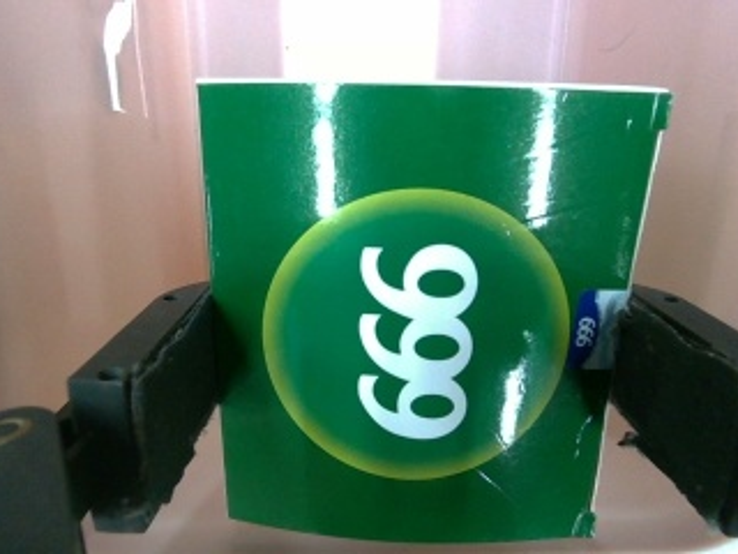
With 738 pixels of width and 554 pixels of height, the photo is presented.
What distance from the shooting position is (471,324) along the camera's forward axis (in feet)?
0.280

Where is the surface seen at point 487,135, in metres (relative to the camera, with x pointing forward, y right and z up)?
(0.078, 0.018, 0.022)

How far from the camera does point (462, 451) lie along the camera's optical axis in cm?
9.1

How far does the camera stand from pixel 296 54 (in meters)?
0.188

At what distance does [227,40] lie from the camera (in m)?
0.186

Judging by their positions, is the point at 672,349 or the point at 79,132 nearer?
the point at 672,349

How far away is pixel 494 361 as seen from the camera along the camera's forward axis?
87 mm

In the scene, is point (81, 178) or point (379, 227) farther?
point (81, 178)

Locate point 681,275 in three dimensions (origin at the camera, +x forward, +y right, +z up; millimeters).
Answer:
(216, 135, 1)

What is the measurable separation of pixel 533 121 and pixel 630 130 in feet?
0.050

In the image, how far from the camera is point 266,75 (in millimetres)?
190

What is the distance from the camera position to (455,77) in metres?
0.191

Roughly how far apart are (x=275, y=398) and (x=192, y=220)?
13.3cm

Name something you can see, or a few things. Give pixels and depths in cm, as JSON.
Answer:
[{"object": "green box", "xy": [420, 347], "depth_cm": 8.6}]

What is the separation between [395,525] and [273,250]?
0.057 meters

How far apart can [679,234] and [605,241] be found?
15.9 cm

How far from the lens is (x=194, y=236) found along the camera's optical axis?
0.671ft

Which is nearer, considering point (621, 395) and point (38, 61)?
point (621, 395)
